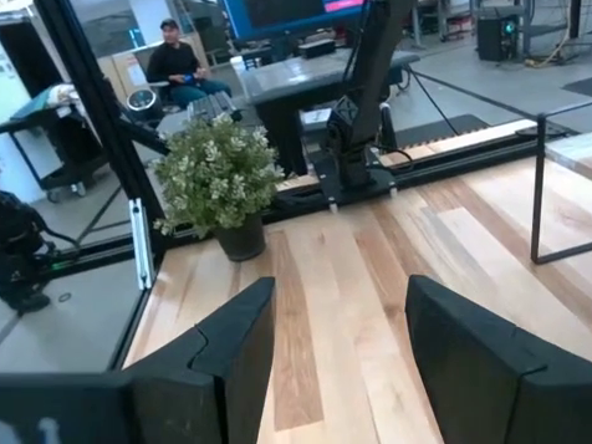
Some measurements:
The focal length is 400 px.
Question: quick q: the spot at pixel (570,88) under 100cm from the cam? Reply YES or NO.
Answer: NO

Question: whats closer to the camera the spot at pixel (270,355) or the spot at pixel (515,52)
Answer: spot at pixel (270,355)

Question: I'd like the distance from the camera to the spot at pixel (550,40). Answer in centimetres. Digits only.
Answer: 431

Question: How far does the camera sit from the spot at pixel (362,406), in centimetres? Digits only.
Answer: 36

